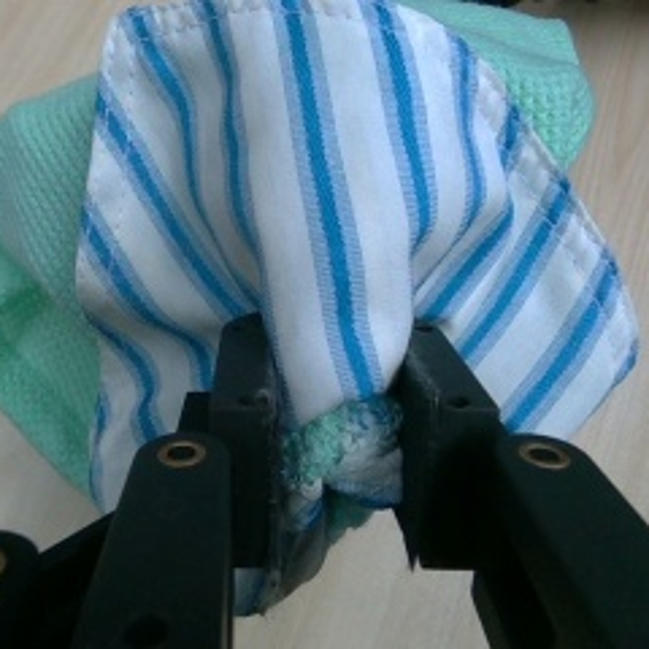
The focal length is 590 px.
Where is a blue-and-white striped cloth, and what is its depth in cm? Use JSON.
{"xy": [328, 190], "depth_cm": 8.7}
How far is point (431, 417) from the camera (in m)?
0.077
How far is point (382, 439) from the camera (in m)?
0.090
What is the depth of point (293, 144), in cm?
8.8
